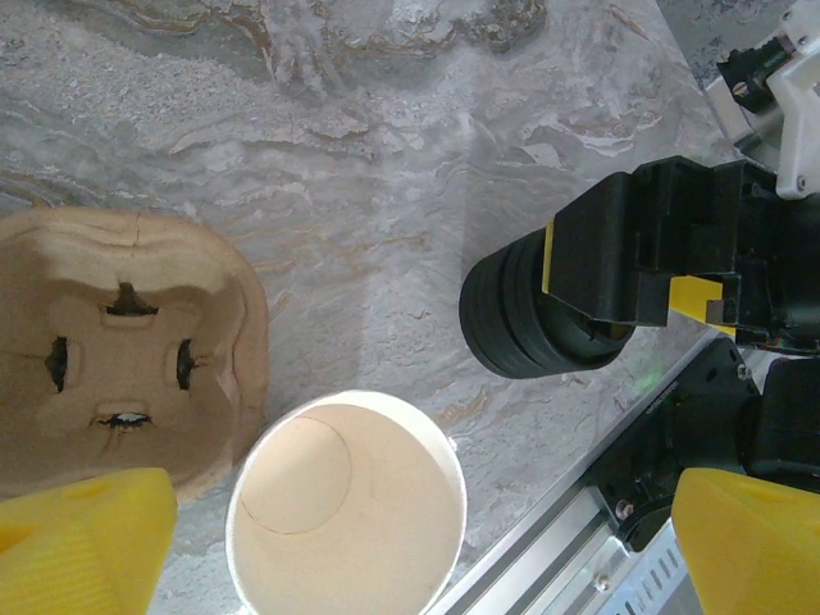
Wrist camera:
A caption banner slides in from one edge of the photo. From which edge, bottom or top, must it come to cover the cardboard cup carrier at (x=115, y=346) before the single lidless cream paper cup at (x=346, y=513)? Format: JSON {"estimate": "top"}
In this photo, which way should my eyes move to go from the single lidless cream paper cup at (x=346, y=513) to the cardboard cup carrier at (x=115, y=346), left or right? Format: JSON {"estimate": "left"}
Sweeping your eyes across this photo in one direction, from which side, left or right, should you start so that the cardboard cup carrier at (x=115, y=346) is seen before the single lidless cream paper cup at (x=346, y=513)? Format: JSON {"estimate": "left"}
